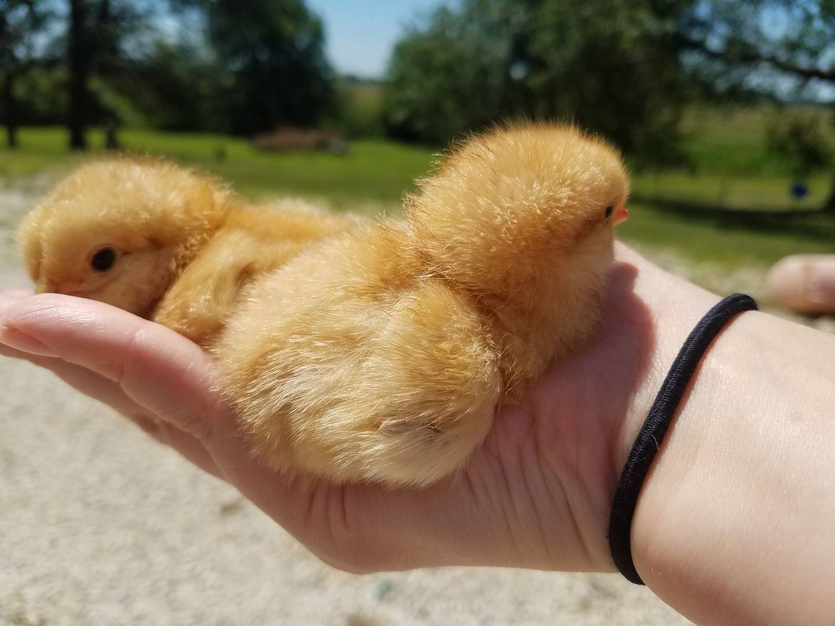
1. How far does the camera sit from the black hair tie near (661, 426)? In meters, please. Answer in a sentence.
The black hair tie near (661, 426) lies at roughly 0.162 meters from the camera.
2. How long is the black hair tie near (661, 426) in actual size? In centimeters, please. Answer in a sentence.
The physical length of the black hair tie near (661, 426) comes to roughly 5.4 centimeters.
